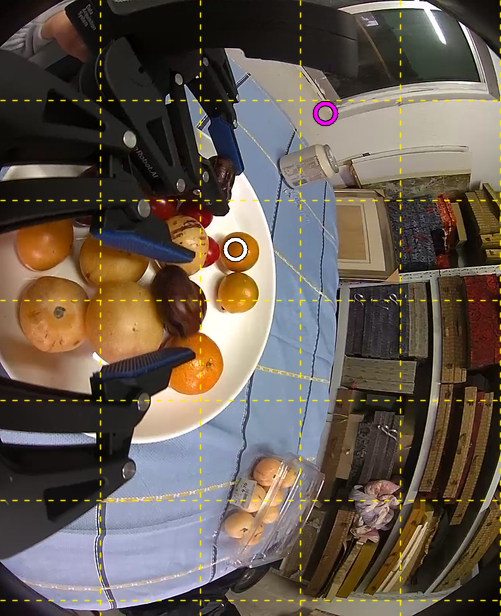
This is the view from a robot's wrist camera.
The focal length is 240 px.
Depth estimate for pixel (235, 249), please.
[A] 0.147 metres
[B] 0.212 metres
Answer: B
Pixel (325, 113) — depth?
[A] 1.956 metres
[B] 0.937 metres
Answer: B
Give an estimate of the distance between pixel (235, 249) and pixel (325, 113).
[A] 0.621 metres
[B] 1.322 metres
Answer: B
